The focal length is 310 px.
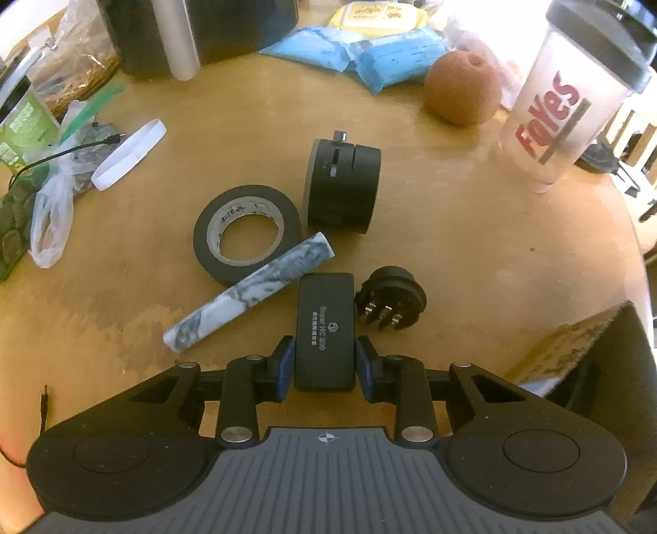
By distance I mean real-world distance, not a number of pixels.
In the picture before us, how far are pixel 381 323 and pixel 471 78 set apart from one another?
8.94 inches

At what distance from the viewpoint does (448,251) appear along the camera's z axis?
0.685ft

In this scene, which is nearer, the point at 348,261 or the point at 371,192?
the point at 371,192

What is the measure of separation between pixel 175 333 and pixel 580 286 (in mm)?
321

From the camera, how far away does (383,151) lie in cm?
24.1

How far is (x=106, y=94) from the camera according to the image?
257 millimetres

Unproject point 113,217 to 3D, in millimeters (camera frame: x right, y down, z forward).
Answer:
(-187, -50, 218)

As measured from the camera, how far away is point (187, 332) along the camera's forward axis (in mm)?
171

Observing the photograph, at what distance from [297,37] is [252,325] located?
1.123 feet

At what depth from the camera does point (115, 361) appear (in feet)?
0.58

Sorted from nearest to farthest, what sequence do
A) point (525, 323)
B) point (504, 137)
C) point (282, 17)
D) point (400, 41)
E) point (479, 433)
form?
1. point (479, 433)
2. point (525, 323)
3. point (504, 137)
4. point (400, 41)
5. point (282, 17)

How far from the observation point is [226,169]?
234mm

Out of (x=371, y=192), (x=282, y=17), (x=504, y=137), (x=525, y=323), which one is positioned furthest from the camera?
(x=282, y=17)

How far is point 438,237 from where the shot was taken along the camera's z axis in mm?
213

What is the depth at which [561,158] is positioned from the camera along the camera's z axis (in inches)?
7.25

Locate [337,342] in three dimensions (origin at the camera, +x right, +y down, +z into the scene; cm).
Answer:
(0.6, 3.5, 15.5)

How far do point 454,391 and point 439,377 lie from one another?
0.41 inches

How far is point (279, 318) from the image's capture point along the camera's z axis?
191 millimetres

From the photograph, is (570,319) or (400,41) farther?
(400,41)

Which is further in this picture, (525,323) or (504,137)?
(504,137)

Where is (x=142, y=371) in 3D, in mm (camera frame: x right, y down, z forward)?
(-126, 67, 175)

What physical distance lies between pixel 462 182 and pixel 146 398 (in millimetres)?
257

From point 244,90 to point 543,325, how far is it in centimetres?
35.5
